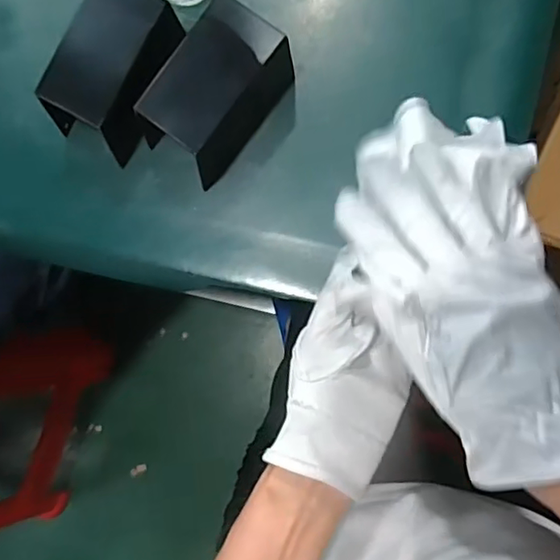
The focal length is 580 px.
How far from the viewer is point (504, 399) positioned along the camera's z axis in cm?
30.6

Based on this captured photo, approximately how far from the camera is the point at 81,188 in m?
0.440

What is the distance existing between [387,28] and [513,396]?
0.906 ft

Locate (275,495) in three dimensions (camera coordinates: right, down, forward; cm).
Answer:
(-0.3, 12.5, 32.8)

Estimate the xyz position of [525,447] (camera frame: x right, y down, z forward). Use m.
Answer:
(0.130, 0.090, 0.309)

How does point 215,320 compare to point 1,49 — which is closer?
point 1,49

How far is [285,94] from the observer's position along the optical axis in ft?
1.397

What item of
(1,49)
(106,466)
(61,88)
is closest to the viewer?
(61,88)

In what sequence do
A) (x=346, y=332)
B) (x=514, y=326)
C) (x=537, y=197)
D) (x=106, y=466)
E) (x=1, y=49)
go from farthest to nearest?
(x=106, y=466), (x=537, y=197), (x=1, y=49), (x=346, y=332), (x=514, y=326)

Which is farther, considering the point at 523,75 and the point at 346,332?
the point at 523,75

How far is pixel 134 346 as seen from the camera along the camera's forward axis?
3.919ft

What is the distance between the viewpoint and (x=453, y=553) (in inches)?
15.44

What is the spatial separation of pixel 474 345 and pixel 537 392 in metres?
0.042

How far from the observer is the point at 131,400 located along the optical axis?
1.205m

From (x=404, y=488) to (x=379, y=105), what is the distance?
0.290 metres

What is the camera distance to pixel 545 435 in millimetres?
306

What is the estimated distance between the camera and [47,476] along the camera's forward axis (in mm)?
1101

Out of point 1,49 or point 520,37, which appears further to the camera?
point 1,49

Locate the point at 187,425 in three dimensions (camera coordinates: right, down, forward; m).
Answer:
(-0.200, 0.314, 1.215)

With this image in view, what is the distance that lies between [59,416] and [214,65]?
2.900 feet

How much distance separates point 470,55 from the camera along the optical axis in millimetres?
418

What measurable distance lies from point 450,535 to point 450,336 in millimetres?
184

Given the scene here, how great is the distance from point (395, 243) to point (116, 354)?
968 millimetres
